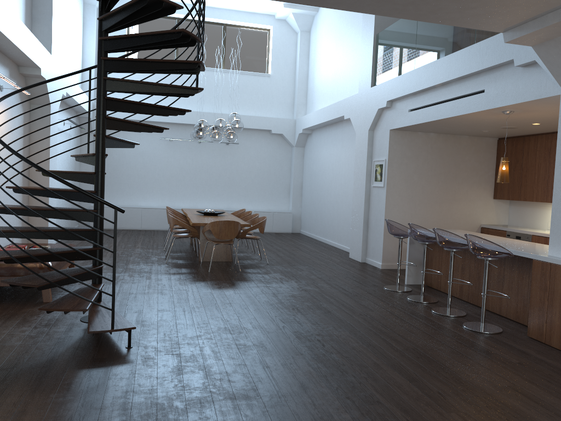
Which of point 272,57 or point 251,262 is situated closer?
point 251,262

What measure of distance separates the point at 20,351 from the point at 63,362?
0.48 metres

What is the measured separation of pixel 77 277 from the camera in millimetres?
4513

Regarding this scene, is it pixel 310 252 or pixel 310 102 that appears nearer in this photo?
pixel 310 252

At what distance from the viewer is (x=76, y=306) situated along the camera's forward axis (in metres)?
4.01

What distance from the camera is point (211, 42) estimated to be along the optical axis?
14175mm

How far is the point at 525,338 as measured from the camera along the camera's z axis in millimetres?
4952

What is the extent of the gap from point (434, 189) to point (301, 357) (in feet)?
18.9

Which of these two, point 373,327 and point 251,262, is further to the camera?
point 251,262

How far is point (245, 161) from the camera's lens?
46.9ft

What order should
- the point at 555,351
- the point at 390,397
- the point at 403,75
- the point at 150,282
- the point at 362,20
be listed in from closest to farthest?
the point at 390,397 < the point at 555,351 < the point at 150,282 < the point at 403,75 < the point at 362,20

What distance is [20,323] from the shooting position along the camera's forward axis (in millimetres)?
4684

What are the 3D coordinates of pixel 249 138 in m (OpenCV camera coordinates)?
(-0.91, -2.10, 14.29)

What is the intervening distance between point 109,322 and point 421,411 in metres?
2.66

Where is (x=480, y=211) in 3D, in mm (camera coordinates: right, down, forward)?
(3799, 16, 9217)

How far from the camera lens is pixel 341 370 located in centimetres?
387

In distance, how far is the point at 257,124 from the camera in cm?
1402

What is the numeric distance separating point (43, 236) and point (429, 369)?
12.0 feet

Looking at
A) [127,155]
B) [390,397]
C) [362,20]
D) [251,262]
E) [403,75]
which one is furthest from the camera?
[127,155]

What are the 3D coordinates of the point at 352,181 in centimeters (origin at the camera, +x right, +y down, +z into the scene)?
(159, -65, 1075)

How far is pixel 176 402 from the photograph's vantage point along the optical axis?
3186mm

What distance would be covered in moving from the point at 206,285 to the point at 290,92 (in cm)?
908

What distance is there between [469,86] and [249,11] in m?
9.19
